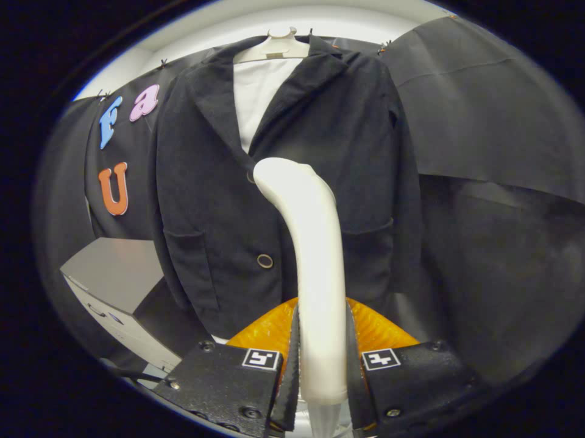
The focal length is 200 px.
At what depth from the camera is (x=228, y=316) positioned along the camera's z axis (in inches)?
11.19

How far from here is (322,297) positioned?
0.355 ft

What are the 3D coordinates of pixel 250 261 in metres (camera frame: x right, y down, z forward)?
(-0.058, 0.064, 0.255)

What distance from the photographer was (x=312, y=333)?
0.096m

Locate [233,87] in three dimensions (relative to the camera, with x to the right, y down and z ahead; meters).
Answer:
(-0.096, -0.213, 0.207)

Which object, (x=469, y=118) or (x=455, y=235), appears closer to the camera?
(x=469, y=118)

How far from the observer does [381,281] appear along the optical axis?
0.259m

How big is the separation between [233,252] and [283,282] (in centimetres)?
8.4

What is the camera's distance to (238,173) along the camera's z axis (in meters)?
0.225

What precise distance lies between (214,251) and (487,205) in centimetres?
52.6

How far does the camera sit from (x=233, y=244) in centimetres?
25.3

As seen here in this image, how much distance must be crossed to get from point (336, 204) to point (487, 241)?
373mm

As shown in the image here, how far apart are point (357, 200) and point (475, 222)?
1.090ft

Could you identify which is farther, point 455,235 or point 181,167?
point 455,235

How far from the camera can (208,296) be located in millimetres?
280

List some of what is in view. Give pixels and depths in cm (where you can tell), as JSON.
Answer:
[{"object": "hanger", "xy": [275, 45]}, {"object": "steamer", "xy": [312, 255]}, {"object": "jacket", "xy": [309, 121], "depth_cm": 21.9}]

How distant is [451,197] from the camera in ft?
1.193

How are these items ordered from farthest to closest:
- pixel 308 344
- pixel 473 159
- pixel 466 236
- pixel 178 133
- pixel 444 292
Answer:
pixel 444 292 → pixel 466 236 → pixel 473 159 → pixel 178 133 → pixel 308 344
